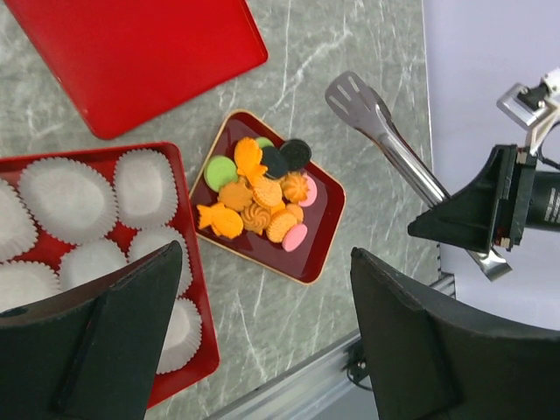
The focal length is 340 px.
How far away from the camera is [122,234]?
34.5cm

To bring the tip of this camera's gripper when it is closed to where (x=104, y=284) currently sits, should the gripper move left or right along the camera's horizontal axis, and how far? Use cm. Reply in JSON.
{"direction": "left", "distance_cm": 4.3}

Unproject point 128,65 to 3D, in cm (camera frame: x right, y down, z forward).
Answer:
(-15.9, -15.5, 35.7)

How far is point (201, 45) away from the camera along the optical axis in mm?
406

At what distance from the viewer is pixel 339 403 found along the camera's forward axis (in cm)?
58.4

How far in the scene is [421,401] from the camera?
76 mm

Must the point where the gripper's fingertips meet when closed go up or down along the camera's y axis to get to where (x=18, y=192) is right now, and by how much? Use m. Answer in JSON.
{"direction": "up", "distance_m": 0.035}

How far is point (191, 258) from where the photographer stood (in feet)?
1.224

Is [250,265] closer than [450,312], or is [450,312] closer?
[450,312]

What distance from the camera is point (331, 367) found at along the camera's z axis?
1.863 feet

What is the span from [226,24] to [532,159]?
1.203 ft

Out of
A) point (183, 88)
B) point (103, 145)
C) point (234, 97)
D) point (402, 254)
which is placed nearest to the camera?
point (103, 145)

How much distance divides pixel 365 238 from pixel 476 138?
0.360 metres

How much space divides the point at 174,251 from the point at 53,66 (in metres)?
0.286

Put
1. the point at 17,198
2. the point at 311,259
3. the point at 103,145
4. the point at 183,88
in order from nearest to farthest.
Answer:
the point at 17,198
the point at 103,145
the point at 183,88
the point at 311,259

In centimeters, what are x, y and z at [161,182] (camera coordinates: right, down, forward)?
(-12.3, -3.1, 35.9)

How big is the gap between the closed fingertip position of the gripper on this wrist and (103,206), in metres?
0.240

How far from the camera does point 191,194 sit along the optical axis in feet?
1.278

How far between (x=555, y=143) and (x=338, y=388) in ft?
1.956

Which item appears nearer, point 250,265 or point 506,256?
point 250,265

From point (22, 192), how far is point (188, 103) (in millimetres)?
194

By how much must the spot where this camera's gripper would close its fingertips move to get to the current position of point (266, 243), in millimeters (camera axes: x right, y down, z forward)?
(-11, 26, 324)

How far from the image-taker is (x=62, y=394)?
7.0cm

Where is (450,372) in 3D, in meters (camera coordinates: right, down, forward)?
(0.032, 0.030, 0.063)

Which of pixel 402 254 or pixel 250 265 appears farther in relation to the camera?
pixel 402 254

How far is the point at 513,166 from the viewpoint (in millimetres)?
295

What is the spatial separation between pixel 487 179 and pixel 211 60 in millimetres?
331
